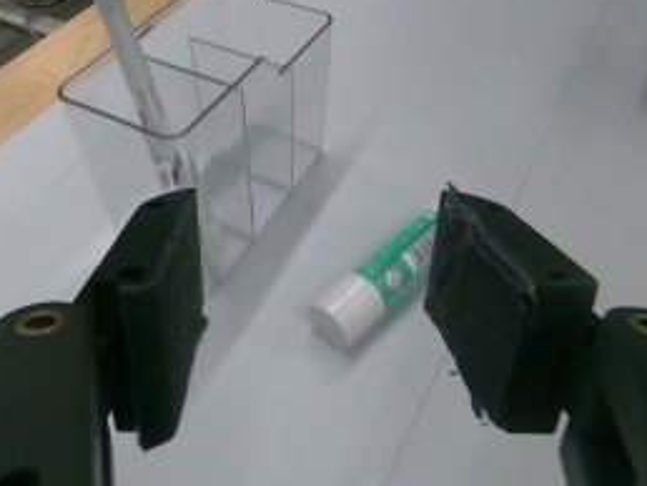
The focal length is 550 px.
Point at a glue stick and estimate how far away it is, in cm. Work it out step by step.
Pixel: (359, 296)
Opposite edges: (366, 261), (399, 298)
Span in the image = sqrt((399 - 366)^2 + (298 - 261)^2) = 50 px
Physical span: about 2.3 cm
Distance = focal length * physical span / span in the image = 550 * 2.3 / 50 = 25.3 cm
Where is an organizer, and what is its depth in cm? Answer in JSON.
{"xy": [231, 103], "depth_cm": 21.3}
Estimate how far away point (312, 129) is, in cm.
30.0
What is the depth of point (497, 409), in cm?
9.1
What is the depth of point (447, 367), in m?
0.249
